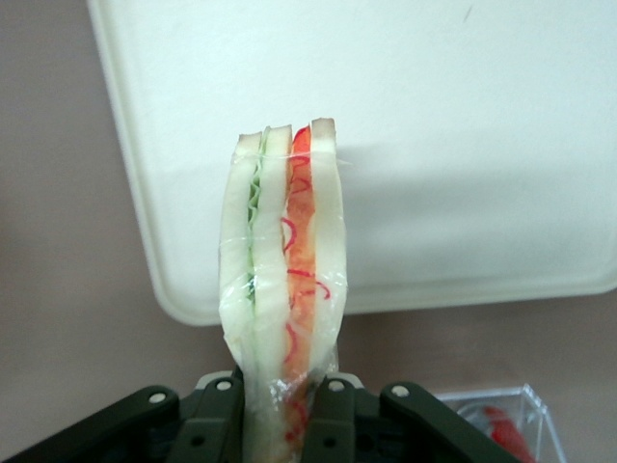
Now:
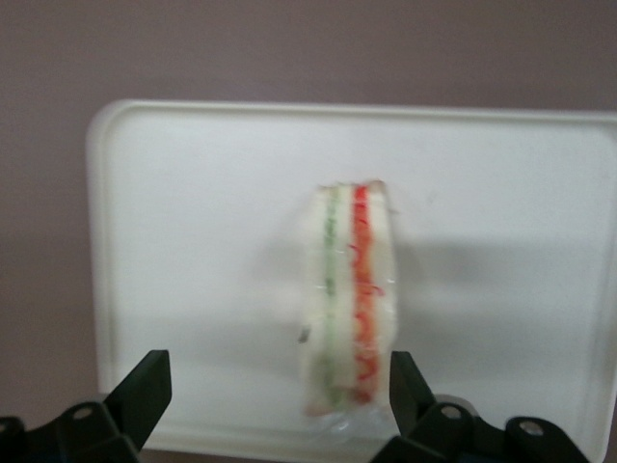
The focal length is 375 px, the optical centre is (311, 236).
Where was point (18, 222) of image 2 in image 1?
[14, 111]
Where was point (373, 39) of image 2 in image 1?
out of view
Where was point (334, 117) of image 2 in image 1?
out of view
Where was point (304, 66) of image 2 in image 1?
out of view
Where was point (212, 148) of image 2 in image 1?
out of view
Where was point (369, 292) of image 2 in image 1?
moved
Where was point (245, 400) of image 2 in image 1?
hidden
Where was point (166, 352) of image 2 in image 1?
on the gripper
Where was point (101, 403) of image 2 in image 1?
on the gripper
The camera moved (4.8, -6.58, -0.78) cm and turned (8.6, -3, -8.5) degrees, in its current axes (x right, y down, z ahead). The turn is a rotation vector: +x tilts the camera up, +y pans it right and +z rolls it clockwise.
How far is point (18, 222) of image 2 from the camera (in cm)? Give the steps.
Match in image 1: (14, 111)
Lens distortion: small
With the camera's turn undone = (14, 111) rotated by (-8.6, 3, 8.5) degrees = (72, 137)
Disparity in y = 137 - 222 = -85 px
Pixels from centre = 137 - 236 = -99 px
Depth = (focal length * move down - pixels from centre * move ahead) / disparity = (375 * (-6.58) - (-99) * (-0.78)) / (-85) = (-2467.5 - 77.22) / (-85) = -2544.72 / (-85) = 29.9 cm
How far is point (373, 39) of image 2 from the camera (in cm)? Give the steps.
Match in image 1: out of view, so can't triangulate
Estimated depth ≈ 25.3 cm
